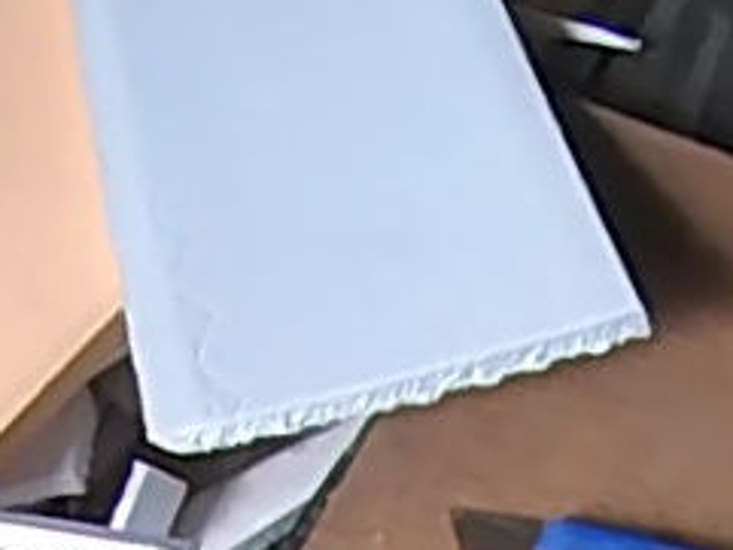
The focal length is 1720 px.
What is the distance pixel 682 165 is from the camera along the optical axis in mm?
565

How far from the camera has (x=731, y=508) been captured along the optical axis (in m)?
0.51

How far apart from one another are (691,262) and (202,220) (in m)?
0.16

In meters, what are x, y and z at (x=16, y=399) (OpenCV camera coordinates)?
(-0.108, 0.039, 0.538)

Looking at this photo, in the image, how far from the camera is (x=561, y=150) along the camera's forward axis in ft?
1.81

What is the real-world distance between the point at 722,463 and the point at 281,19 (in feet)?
0.77

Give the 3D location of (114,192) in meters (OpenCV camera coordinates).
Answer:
(-0.085, -0.028, 0.583)

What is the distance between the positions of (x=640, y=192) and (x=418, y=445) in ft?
0.37

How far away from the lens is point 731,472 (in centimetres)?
51.8

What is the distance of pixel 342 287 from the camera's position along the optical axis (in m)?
0.54

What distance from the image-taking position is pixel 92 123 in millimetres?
604

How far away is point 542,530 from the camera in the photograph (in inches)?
20.10

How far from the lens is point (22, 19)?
2.143 ft

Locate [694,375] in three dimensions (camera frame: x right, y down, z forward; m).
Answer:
(0.103, 0.031, 0.533)

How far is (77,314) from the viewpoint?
550mm
